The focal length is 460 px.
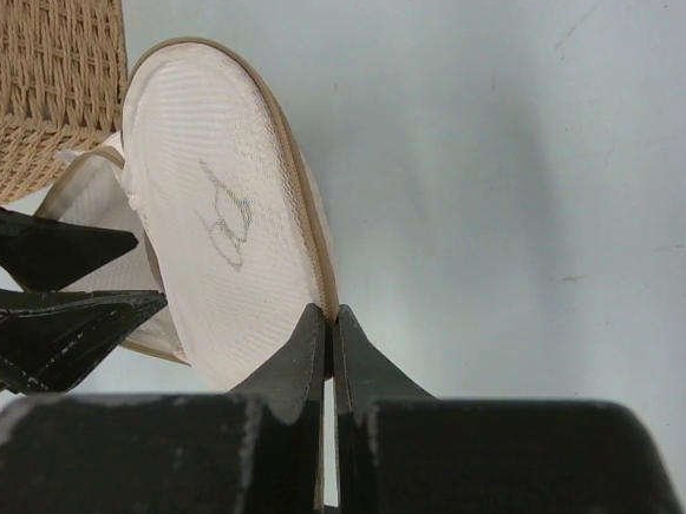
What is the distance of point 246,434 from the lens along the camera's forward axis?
34 mm

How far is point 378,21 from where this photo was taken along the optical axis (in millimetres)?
334

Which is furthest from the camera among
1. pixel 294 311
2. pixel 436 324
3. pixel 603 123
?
pixel 436 324

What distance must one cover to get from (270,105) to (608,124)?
8.03 inches

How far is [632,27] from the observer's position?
0.250 metres

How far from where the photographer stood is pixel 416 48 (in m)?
0.318

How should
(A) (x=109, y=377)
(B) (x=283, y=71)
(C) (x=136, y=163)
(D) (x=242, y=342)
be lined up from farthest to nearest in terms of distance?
(A) (x=109, y=377), (B) (x=283, y=71), (C) (x=136, y=163), (D) (x=242, y=342)

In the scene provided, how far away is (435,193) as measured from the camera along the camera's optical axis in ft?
1.029

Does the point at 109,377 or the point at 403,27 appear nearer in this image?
the point at 403,27

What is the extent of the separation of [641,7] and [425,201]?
15.7 centimetres

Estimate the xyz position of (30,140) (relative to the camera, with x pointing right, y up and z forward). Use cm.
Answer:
(-31.3, 11.6, 45.2)

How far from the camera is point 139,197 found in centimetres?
23.7

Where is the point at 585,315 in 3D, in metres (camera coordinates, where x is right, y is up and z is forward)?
(0.139, -0.034, 0.266)

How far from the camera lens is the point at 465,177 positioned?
0.302 metres

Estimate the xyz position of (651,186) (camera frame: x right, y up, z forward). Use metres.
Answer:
(0.165, 0.038, 0.247)

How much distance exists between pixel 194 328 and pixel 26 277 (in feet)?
0.568

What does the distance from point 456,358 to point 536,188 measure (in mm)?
121

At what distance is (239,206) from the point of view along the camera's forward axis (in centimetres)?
17.5

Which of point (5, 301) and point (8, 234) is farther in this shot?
point (8, 234)

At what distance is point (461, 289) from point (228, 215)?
0.179m

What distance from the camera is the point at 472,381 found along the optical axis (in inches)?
11.91

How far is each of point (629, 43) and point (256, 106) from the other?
21.9 cm

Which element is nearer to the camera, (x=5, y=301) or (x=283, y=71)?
(x=5, y=301)
